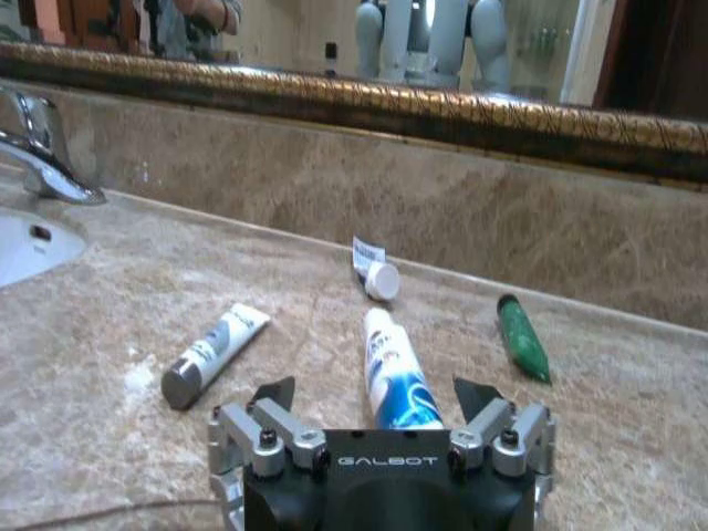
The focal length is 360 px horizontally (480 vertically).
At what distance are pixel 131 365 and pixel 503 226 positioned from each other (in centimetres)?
42.6

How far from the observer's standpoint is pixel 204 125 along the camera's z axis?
1.864 ft

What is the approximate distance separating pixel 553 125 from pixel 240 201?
44.8cm

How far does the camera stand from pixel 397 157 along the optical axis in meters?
0.49

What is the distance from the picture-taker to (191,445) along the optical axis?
21.3 centimetres

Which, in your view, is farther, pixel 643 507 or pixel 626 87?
pixel 626 87

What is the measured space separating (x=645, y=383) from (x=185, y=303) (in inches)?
17.09

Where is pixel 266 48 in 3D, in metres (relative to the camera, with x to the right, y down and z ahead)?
(-0.525, -0.962, 2.065)

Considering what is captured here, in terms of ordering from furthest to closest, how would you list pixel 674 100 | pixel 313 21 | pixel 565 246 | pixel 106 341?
1. pixel 313 21
2. pixel 674 100
3. pixel 565 246
4. pixel 106 341

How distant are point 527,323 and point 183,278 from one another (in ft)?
1.18

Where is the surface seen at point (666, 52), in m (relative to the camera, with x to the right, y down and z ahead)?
(0.899, -0.477, 1.046)

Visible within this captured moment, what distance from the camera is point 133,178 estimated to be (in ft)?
2.05

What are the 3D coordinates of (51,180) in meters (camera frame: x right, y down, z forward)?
(-0.474, -0.105, 0.555)

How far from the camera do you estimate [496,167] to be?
46.2 cm

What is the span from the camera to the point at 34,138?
547 mm

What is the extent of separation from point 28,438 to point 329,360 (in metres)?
0.19

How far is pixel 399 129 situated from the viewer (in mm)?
488

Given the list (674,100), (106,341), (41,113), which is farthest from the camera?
(674,100)

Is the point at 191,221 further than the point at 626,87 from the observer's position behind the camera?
No

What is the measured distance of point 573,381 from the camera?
31.7 cm

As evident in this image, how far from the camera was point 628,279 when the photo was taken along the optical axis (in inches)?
17.43

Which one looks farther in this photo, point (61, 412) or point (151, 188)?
point (151, 188)

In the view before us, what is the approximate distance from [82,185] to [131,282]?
31.5 cm
